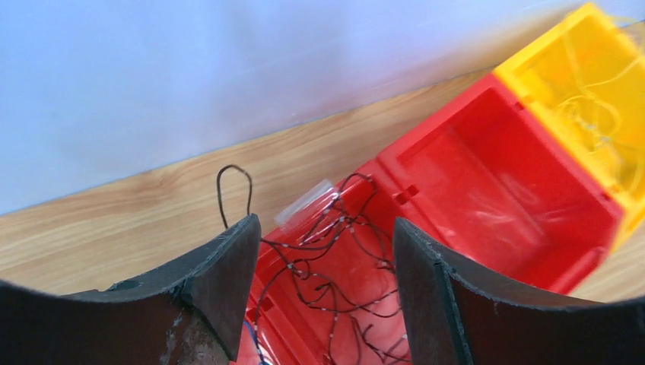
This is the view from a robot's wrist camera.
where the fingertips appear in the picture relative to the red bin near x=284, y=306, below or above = above
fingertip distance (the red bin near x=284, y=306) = 10.1 cm
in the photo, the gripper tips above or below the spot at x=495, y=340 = above
